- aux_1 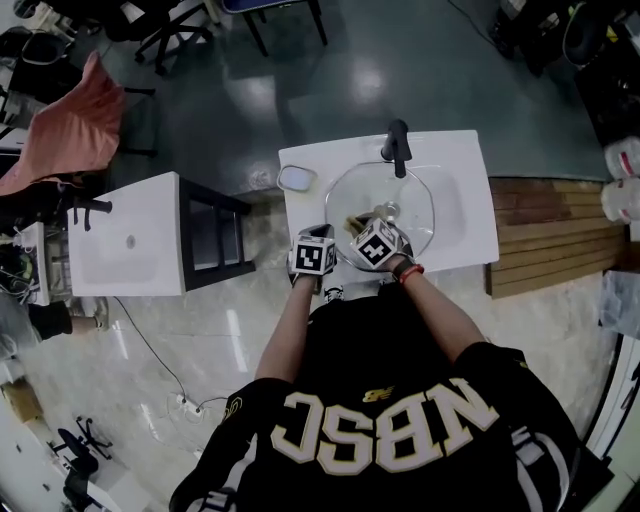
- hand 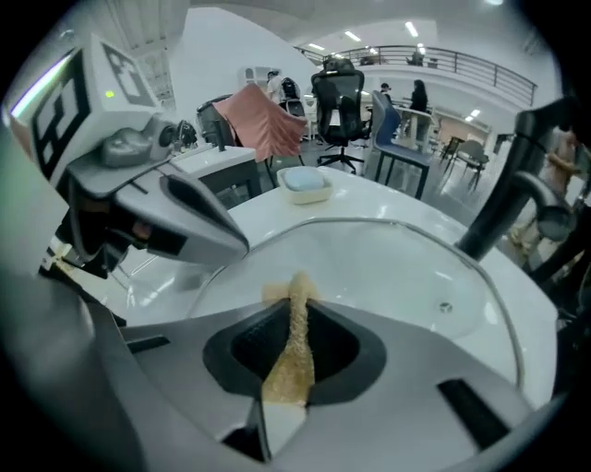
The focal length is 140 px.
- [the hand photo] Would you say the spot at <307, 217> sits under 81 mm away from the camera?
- No
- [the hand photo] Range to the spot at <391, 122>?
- Around 710 mm
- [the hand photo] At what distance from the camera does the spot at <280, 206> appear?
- Around 200 mm
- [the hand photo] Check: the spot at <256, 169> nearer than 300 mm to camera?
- No
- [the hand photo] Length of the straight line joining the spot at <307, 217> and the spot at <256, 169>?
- Around 505 mm
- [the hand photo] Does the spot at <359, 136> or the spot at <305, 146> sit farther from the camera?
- The spot at <305, 146>
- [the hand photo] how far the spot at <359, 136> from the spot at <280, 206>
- Around 1479 mm
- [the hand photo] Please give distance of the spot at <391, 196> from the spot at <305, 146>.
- Around 2871 mm
